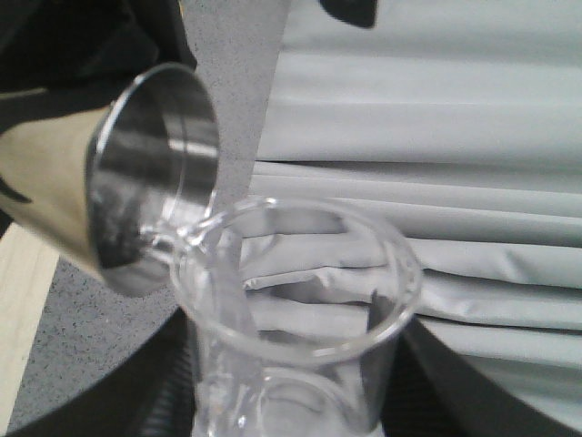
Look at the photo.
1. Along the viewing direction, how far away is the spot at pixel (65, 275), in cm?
32.0
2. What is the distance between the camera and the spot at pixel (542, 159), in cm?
57.6
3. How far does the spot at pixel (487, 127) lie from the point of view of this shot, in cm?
58.9
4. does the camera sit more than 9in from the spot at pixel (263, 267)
no
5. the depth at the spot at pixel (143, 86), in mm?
87
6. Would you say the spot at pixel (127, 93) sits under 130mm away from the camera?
yes
